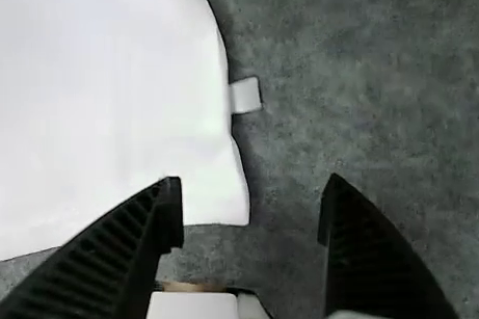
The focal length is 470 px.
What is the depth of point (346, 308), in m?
0.081
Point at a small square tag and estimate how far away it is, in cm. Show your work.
Pixel: (245, 92)
Opposite edges: (242, 79), (247, 113)
Apparent span = √((247 − 242)² + (113 − 79)²) = 34 px
Real span ≈ 1.6 cm
Distance = focal length × real span / apparent span = 470 × 1.6 / 34 = 22.1 cm
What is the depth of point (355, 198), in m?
0.115
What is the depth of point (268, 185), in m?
0.223
